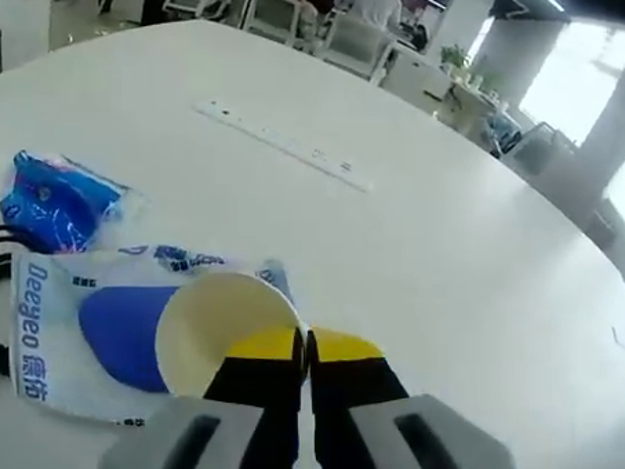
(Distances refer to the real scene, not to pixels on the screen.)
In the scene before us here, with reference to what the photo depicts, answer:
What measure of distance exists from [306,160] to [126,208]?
242 mm

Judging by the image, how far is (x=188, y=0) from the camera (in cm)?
184.0

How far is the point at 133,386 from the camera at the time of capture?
0.137m

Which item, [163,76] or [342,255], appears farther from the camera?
[163,76]

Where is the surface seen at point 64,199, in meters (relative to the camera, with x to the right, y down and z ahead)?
(-0.211, -0.023, 0.180)

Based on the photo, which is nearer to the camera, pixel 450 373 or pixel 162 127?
pixel 450 373

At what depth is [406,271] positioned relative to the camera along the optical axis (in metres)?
0.316

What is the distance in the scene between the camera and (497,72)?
3659 millimetres

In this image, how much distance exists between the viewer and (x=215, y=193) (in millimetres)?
290

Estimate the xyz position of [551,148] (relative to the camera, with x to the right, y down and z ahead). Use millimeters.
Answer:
(1688, -543, 1466)

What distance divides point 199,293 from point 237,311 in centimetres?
2.0

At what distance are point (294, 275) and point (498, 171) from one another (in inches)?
30.70

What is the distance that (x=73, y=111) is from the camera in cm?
28.1

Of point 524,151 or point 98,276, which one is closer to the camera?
point 98,276

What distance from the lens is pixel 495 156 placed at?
6.027ft

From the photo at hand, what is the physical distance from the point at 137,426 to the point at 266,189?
0.267m

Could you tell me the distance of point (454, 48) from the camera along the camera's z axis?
2502 millimetres

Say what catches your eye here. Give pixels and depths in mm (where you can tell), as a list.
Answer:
- pale yellow paper cup (221, 330): 121 mm
- blue-and-white plastic pack (51, 355)
